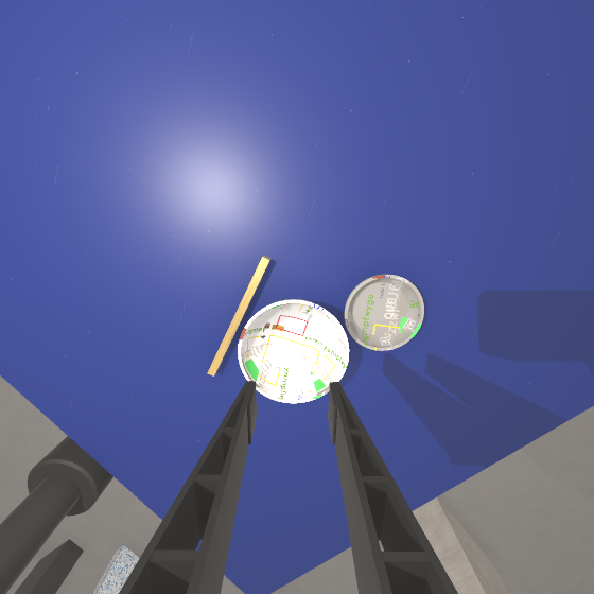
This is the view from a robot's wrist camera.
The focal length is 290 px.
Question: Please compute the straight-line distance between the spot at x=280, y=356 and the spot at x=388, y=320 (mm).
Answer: 134 mm

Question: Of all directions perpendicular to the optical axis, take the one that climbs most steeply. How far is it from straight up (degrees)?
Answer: 76°

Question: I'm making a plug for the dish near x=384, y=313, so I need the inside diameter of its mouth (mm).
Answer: 81 mm

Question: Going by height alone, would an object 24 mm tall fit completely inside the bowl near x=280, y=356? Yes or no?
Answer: yes

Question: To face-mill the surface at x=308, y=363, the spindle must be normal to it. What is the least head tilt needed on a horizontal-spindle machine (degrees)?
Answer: 45°

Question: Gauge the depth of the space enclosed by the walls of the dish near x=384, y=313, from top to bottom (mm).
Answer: 17 mm

